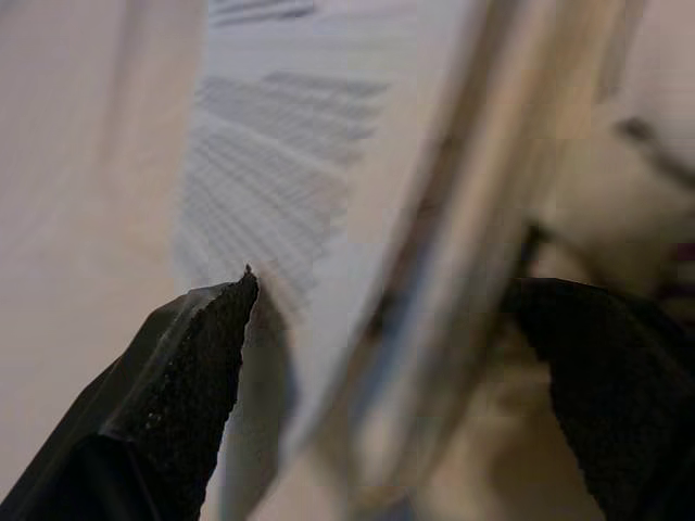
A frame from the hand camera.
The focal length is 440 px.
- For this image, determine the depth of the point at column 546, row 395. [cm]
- Approximately 9.2 cm.
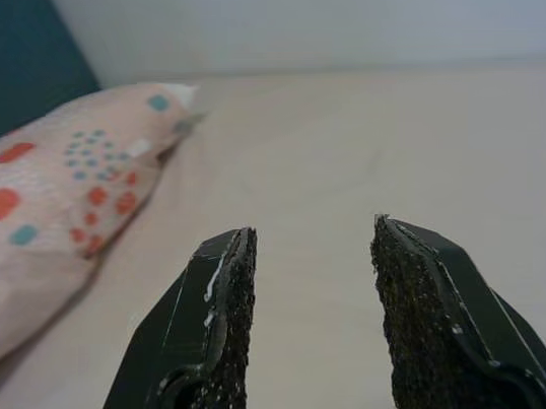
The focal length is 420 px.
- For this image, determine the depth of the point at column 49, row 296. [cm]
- Approximately 55.3 cm.
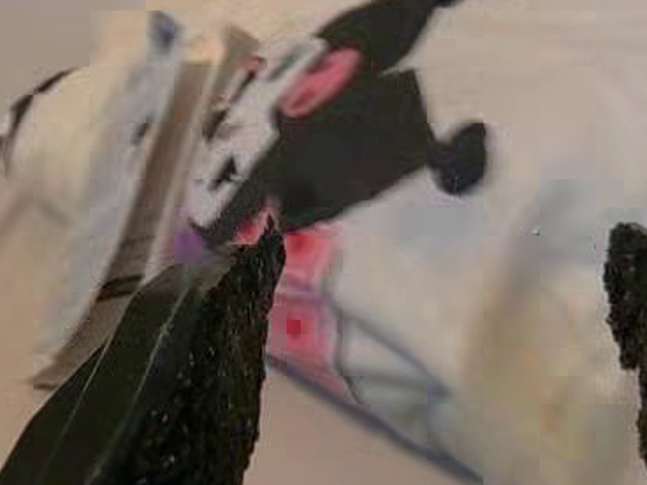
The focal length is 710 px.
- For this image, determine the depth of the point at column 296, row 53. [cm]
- Approximately 35.0 cm.
